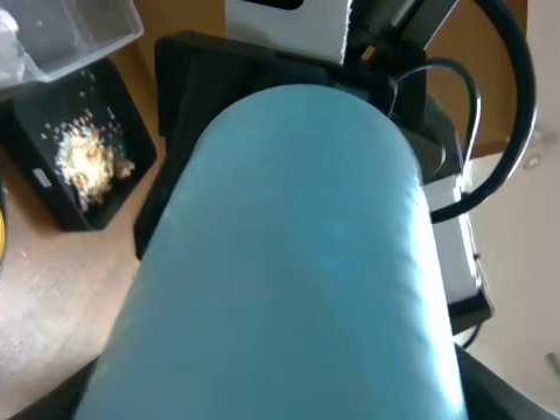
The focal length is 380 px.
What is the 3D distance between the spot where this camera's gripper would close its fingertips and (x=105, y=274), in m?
0.518

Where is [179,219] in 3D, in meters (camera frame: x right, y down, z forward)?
(-0.021, 0.002, 0.078)

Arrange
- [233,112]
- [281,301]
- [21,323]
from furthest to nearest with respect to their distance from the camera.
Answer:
[21,323]
[233,112]
[281,301]

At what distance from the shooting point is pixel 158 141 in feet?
2.644

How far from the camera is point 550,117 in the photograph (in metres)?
2.529

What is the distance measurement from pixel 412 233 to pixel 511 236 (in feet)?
10.957

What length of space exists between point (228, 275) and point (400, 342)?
0.031 metres

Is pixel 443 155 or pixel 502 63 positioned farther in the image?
pixel 502 63

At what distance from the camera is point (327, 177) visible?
0.249ft

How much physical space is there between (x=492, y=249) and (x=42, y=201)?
125.80 inches

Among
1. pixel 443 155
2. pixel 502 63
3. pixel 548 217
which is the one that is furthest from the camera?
pixel 548 217

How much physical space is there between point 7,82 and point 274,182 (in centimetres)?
43.7

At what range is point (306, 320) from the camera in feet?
0.197

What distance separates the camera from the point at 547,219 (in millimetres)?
2826

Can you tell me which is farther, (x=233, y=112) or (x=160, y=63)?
(x=160, y=63)

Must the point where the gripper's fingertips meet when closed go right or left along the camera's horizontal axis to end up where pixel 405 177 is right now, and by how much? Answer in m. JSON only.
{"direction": "right", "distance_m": 0.029}

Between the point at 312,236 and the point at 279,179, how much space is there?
14 mm

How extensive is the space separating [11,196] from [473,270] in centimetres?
49.1

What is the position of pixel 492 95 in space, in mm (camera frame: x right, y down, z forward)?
(493, -266, 866)

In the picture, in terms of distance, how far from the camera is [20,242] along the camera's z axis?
41.9 cm

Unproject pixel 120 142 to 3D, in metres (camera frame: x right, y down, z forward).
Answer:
(-0.276, -0.116, 0.658)

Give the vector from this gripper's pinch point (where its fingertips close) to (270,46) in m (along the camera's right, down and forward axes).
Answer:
(-0.004, -0.100, 0.058)

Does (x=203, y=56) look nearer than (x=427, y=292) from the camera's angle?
No

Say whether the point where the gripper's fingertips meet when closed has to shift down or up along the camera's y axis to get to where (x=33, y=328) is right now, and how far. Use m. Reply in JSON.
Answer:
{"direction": "down", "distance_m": 0.095}

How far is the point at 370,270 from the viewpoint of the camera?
0.069 m

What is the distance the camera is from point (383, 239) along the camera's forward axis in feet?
0.243

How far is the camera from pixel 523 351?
11.054 ft
